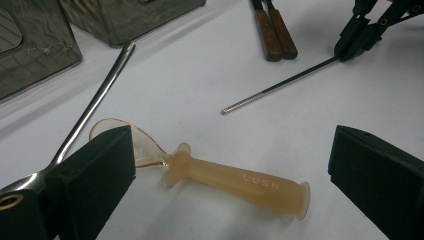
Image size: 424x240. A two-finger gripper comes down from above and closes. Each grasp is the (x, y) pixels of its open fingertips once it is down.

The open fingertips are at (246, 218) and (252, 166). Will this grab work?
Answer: Yes

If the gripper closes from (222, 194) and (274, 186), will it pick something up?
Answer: No

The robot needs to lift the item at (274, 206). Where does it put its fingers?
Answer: [[222, 216], [234, 157]]

